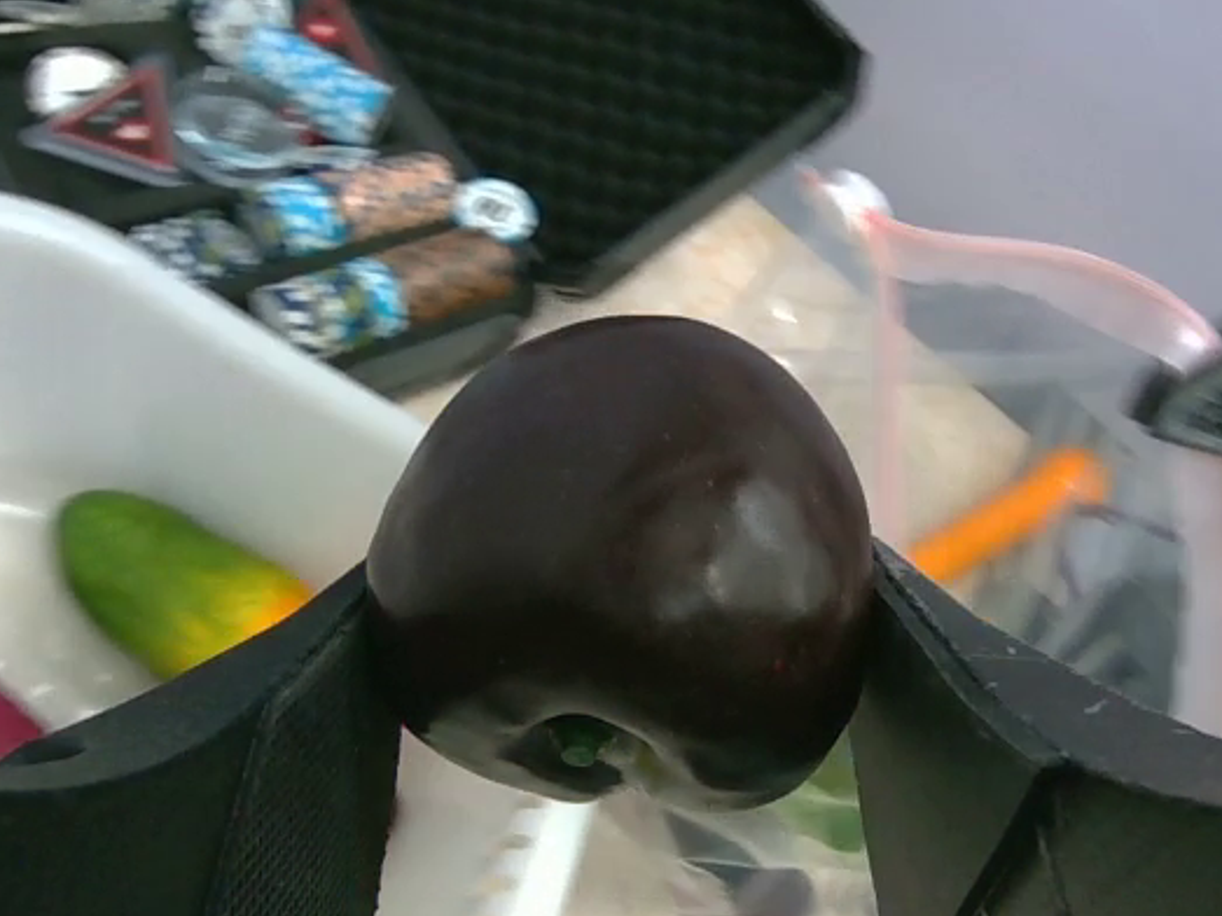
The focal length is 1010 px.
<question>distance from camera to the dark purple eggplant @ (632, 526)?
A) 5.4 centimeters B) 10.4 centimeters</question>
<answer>B</answer>
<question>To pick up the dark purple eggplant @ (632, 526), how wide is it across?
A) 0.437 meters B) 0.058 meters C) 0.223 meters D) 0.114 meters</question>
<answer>B</answer>
